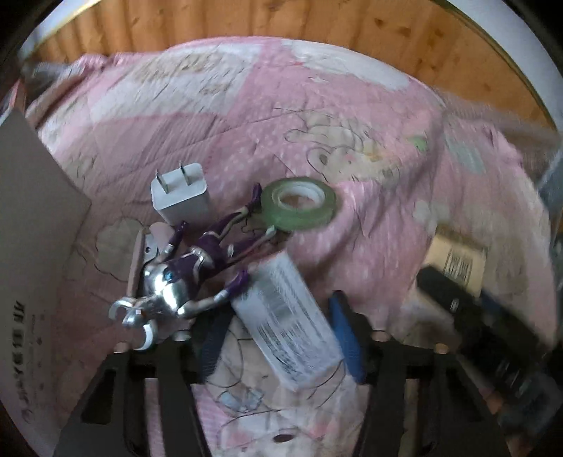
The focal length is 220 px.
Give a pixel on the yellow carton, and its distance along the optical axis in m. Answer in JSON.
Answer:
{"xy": [457, 259], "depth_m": 0.120}

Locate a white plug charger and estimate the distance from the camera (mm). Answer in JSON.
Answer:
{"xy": [181, 193], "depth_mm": 102}

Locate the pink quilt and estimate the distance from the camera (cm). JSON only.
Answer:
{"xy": [369, 116], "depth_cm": 21.3}

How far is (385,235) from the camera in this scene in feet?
0.492

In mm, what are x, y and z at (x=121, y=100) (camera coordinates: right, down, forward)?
(-230, -199, 198)

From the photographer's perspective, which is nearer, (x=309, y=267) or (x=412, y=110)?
(x=309, y=267)

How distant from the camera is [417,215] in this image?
6.35 inches

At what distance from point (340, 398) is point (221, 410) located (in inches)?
2.86

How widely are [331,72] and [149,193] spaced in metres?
0.304

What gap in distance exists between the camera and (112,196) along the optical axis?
5.50 inches

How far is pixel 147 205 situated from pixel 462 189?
325mm

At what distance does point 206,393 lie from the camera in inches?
3.83

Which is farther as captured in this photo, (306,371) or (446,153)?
(446,153)

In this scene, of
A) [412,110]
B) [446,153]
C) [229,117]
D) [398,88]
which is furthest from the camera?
[398,88]

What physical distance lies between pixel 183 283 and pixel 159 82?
31.1 centimetres

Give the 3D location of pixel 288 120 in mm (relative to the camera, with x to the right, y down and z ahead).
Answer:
(7, -115, 190)

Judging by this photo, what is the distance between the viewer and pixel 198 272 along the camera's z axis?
0.092 meters

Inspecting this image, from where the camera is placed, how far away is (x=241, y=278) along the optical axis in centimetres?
9.6

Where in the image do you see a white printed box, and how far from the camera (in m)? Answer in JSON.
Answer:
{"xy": [292, 324], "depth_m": 0.100}

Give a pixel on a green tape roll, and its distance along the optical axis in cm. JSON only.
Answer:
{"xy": [299, 203], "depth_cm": 14.3}

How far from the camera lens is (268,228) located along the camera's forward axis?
0.133 metres

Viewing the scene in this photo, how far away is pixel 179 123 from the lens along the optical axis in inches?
6.98
